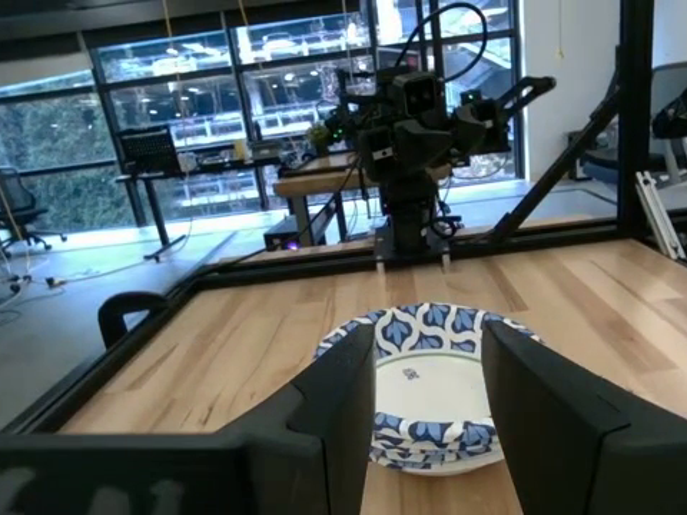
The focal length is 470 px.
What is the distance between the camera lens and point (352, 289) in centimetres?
69.1

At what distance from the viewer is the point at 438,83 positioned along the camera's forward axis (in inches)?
22.56

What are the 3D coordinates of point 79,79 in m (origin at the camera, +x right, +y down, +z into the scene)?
(-2.447, -1.660, 4.533)

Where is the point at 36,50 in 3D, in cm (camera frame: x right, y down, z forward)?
(-279.5, -189.2, 448.8)

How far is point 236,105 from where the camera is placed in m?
4.447

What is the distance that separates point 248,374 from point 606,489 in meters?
0.478

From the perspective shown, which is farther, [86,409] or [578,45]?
[578,45]

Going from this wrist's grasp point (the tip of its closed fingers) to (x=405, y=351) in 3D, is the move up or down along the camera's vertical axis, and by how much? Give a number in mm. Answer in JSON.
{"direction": "down", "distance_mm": 63}

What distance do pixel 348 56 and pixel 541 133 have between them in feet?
6.453

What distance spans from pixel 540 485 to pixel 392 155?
0.511 meters

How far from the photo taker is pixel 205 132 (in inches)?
179.11

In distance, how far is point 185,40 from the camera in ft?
14.175

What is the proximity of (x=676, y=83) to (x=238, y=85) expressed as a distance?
3.480 meters

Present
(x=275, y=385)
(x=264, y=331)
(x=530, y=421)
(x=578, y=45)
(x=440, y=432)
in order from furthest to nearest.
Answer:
(x=578, y=45) > (x=264, y=331) > (x=275, y=385) > (x=440, y=432) > (x=530, y=421)

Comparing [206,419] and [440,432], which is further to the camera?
[206,419]

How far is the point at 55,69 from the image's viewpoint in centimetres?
452.6

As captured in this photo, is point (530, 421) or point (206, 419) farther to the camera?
point (206, 419)

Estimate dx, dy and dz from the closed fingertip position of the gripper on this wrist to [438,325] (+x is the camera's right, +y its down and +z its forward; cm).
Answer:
(6.5, 4.0, 29.9)

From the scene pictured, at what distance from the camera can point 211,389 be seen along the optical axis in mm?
487

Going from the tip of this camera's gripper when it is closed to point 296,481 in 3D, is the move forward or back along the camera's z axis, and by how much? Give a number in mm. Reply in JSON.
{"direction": "back", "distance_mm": 61}

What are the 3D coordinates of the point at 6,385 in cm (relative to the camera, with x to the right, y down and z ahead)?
(-174.5, 66.8, 254.5)

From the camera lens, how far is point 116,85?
4505mm

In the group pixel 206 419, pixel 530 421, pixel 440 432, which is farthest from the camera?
pixel 206 419

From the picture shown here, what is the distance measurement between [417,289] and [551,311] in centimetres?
19.0

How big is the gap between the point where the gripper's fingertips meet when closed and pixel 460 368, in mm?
299

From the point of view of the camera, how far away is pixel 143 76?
4.456m

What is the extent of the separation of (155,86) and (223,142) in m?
0.790
